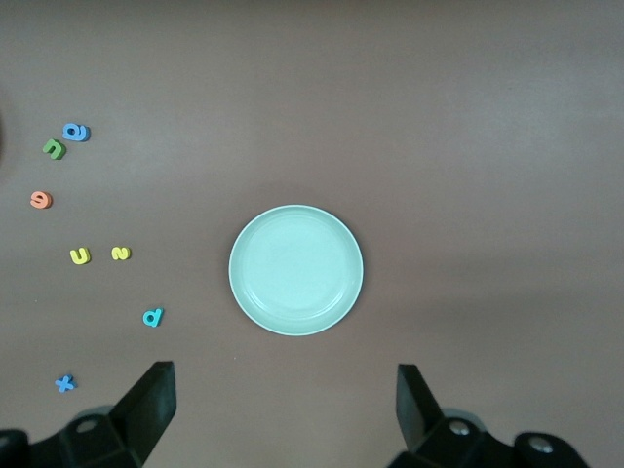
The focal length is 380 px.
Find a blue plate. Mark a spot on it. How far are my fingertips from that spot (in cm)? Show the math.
Where the fingertips would meet: pixel (289, 372), depth ≈ 16.4 cm
Blue plate: pixel (295, 258), depth ≈ 57.4 cm
Forward = object depth - fingertip depth = 57.4 - 16.4 = 41.0 cm
Right of the fingertips ≈ -1.7 cm
Down from the fingertips ≈ -2.4 cm
Distance = sqrt(forward^2 + right^2 + down^2) = sqrt(41.0^2 + (-1.7)^2 + (-2.4)^2) = 41.1 cm
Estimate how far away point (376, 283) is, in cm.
58.3
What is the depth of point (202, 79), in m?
0.545
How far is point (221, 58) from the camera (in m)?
0.541
